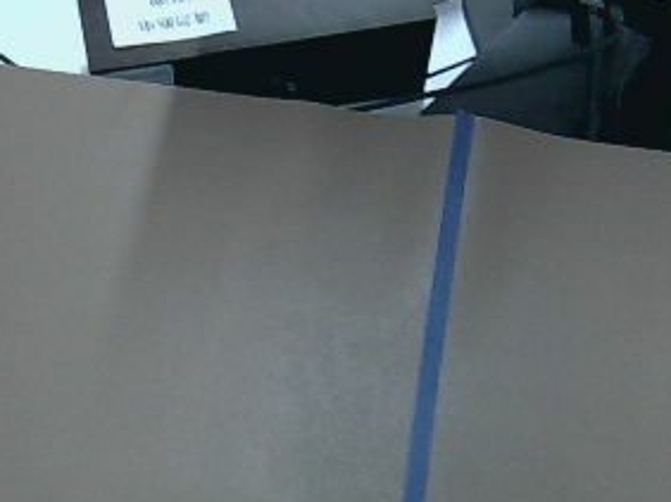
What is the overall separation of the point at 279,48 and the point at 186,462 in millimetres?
315

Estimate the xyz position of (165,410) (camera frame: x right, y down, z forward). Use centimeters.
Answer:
(-8.3, 7.8, 52.9)

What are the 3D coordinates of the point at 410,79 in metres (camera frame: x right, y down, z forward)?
(0.049, -0.114, 0.769)

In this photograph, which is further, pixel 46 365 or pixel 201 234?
pixel 201 234

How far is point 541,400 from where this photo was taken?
0.546 metres

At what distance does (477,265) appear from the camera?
0.589 metres

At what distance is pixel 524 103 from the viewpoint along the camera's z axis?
0.737 meters

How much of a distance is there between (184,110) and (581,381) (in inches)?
10.50

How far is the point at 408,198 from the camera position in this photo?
0.610 metres

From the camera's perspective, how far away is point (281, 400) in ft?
1.759

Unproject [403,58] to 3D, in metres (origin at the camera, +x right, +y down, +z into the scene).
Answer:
(0.043, -0.126, 0.754)

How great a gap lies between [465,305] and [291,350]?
0.093 meters

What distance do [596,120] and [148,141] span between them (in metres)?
0.288

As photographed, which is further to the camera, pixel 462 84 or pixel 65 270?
pixel 462 84

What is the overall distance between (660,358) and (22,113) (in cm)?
37.1

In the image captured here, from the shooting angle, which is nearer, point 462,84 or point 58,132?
point 58,132

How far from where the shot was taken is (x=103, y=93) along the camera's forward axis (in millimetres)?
641

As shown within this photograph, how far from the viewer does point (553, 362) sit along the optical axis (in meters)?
0.558

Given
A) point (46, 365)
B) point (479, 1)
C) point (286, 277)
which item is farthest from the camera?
point (479, 1)

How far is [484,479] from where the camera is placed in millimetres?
520

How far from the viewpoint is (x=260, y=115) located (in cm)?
63.9

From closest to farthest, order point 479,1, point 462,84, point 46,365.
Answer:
point 46,365 < point 462,84 < point 479,1

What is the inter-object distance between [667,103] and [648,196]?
0.378ft
